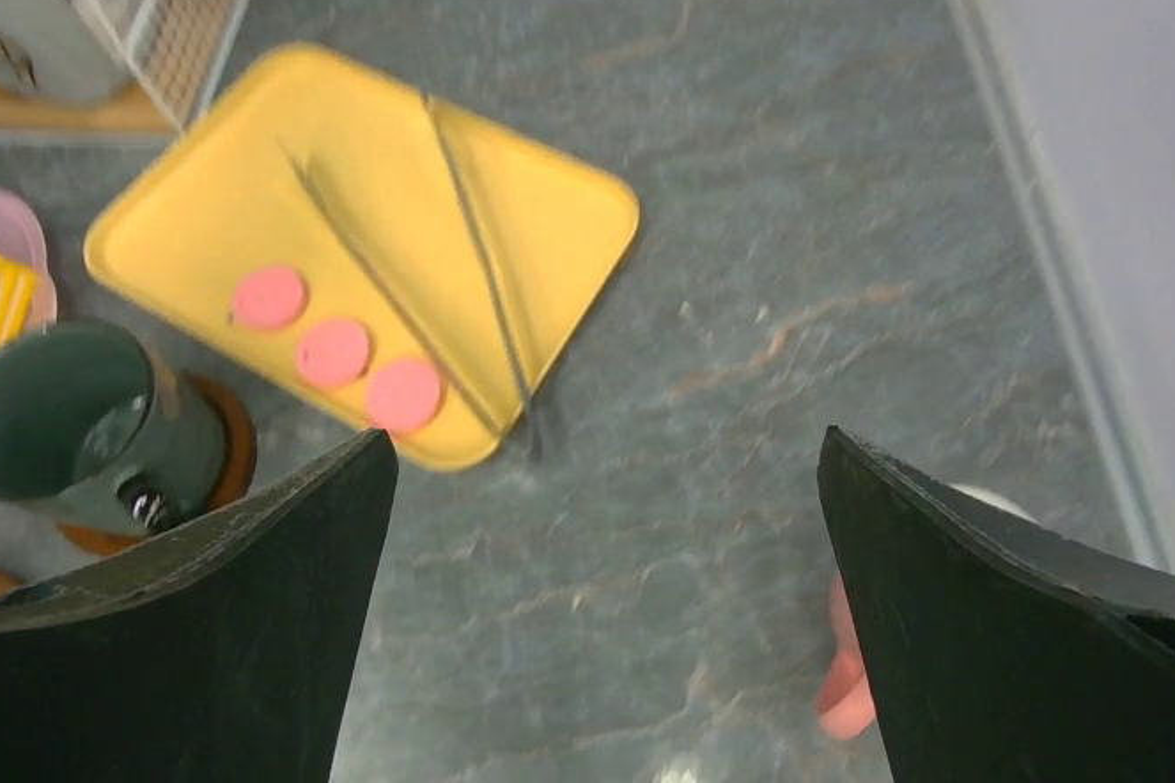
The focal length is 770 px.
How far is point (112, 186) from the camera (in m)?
0.510
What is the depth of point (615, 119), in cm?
54.2
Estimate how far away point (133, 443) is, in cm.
33.4
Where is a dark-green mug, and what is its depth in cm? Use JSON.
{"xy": [84, 436], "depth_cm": 40.7}
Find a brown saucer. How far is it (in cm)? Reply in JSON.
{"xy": [234, 427], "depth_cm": 42.9}
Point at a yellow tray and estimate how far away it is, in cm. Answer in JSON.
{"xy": [213, 217], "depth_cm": 49.8}
